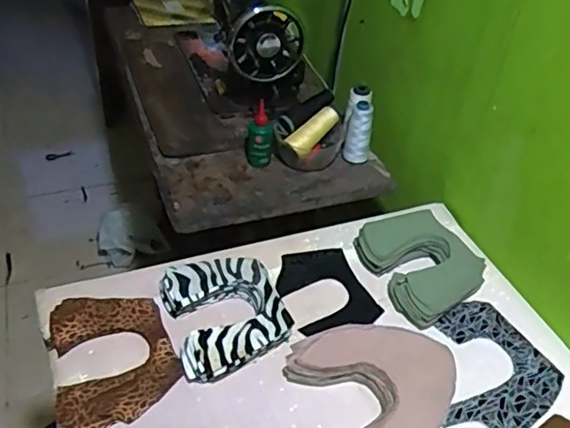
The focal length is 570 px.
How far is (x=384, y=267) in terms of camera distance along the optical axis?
0.803 meters

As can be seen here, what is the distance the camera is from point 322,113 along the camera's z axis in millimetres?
992

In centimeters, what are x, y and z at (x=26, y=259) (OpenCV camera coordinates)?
(-78.7, 13.7, 181.5)

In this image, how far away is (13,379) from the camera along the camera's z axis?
1435mm

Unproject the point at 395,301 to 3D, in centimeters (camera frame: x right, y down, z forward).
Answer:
(14.7, 11.7, 76.0)

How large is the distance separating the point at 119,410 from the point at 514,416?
17.31 inches

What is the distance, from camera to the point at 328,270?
2.645 ft

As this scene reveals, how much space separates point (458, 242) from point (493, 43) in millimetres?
282

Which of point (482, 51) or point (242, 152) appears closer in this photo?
point (482, 51)

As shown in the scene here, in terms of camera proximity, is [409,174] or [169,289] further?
[409,174]

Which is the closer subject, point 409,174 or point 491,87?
point 491,87

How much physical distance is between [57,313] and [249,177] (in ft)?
1.271

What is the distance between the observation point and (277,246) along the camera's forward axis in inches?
32.93

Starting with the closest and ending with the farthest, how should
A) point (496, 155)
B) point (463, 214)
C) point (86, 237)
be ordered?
point (496, 155) → point (463, 214) → point (86, 237)

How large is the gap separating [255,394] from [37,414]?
0.937m

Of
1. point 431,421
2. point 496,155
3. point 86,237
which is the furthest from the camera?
point 86,237

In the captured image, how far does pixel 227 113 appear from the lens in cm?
107.8

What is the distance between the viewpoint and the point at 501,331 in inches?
29.28

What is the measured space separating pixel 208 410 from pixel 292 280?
0.213 m

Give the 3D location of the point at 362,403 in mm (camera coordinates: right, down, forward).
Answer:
(88, 213, 651)

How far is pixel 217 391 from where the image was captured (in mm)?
667

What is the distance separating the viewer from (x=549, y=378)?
2.259 ft

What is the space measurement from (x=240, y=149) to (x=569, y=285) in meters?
0.574
